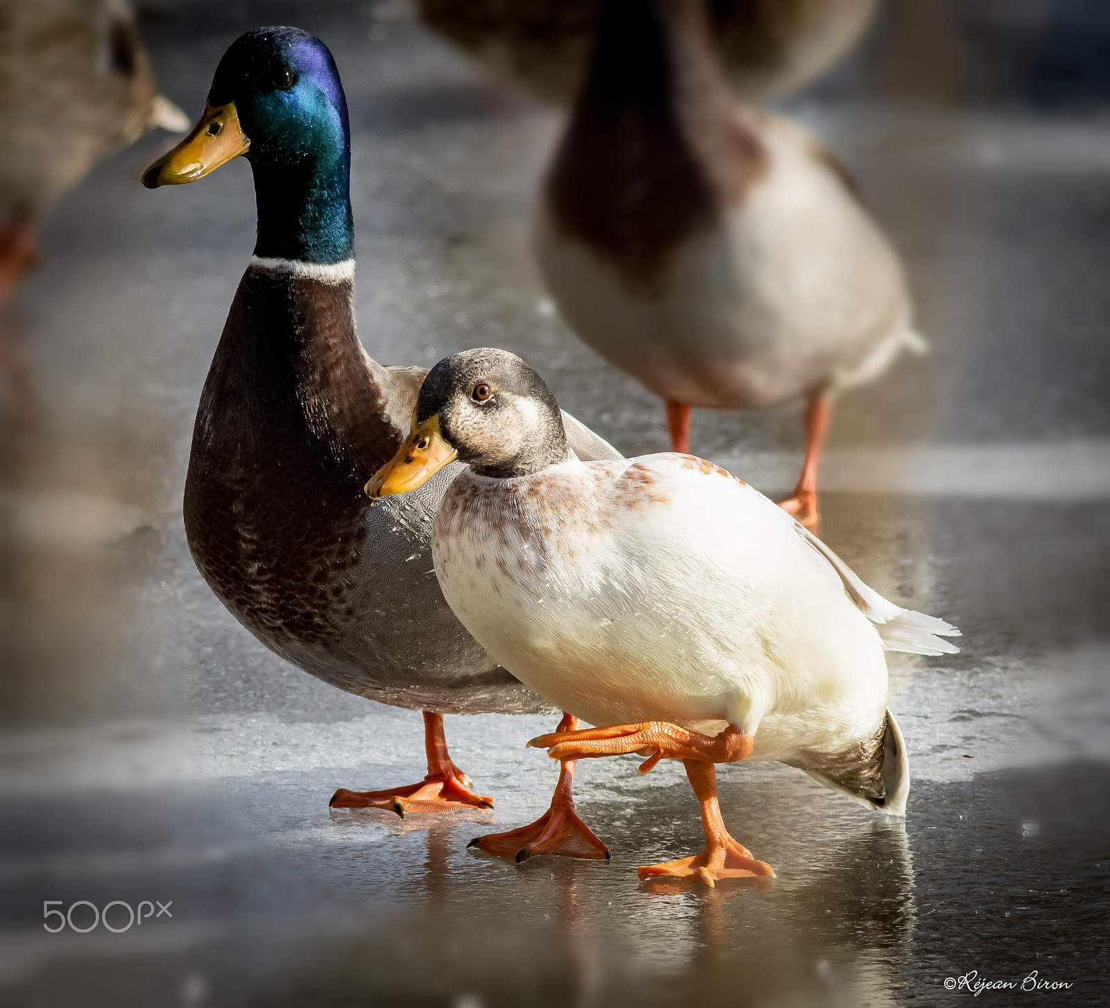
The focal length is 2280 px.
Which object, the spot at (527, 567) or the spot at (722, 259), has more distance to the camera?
The spot at (722, 259) is deeper.
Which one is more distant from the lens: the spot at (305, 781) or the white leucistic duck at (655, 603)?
The farther one is the spot at (305, 781).
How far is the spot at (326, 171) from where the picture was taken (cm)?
It's roughly 111.7 centimetres from the lens.
